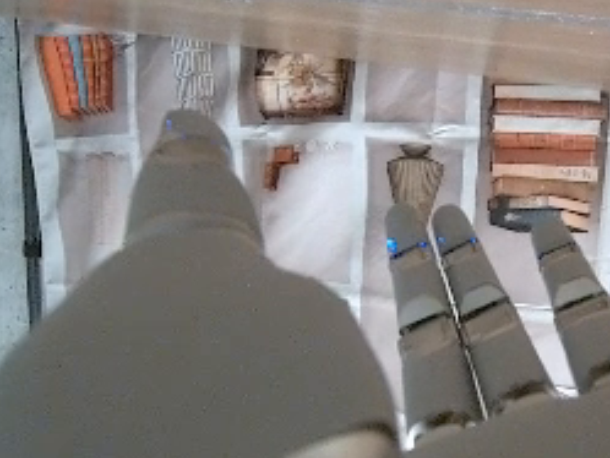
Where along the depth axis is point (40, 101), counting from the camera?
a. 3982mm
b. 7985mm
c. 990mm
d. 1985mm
c. 990mm
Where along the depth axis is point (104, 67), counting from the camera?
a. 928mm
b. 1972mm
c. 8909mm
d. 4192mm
a. 928mm
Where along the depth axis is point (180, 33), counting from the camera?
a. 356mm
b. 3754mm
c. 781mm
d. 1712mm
c. 781mm
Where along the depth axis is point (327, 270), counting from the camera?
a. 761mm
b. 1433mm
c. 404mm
a. 761mm
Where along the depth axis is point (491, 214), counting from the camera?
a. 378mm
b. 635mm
b. 635mm
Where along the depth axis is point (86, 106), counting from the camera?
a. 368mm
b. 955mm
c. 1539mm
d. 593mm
b. 955mm
